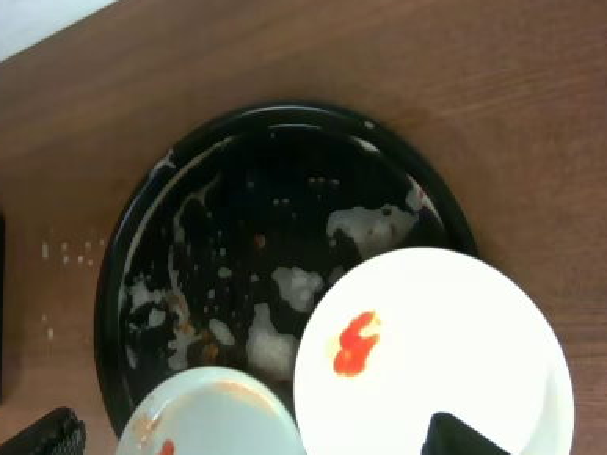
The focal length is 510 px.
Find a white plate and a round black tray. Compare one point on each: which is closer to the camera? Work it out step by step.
White plate: at (465, 361), depth ≈ 33.5 cm
Round black tray: at (287, 162), depth ≈ 44.2 cm
Depths: 33.5 < 44.2
Answer: white plate
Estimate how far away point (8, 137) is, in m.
0.689
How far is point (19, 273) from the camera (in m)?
0.629
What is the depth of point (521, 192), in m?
0.343
